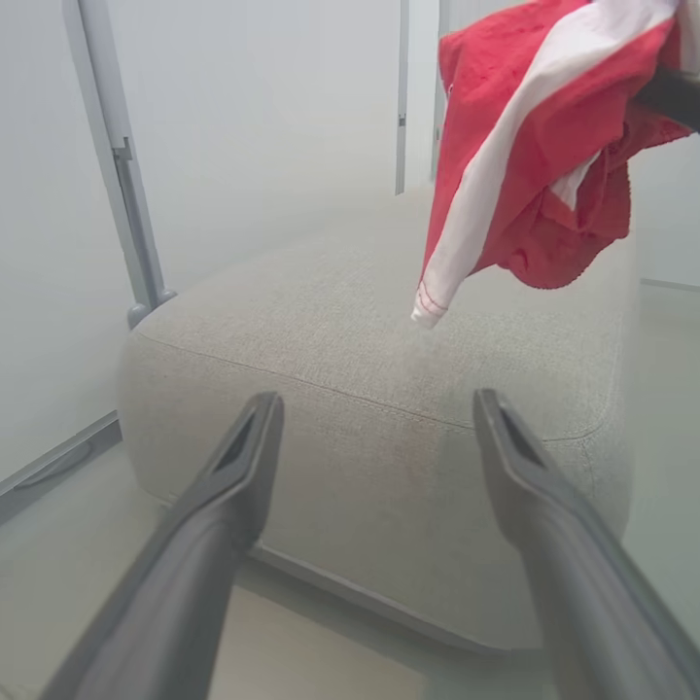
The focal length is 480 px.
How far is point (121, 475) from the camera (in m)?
0.76
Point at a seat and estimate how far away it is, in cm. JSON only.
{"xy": [368, 390], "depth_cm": 39.9}
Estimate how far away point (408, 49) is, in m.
1.42
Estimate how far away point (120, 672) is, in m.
0.05
